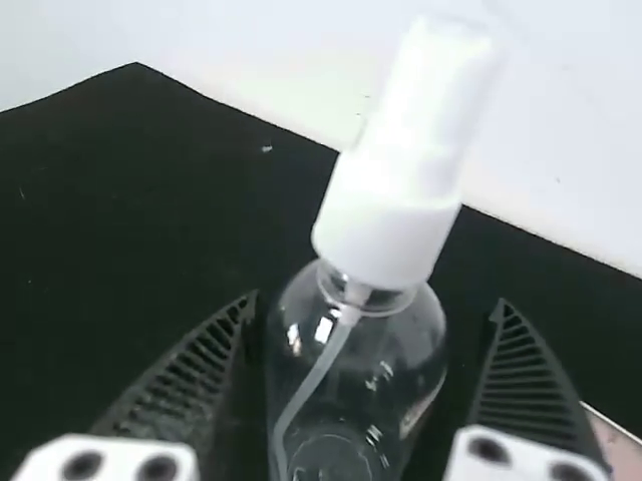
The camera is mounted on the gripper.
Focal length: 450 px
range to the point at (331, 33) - 299 mm
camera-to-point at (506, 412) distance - 87 mm
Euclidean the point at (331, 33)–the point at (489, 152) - 127 mm
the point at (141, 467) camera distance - 73 mm
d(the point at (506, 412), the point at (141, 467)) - 65 mm
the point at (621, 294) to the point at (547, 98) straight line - 107 mm
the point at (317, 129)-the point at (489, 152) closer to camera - The point at (489, 152)
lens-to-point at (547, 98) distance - 243 mm
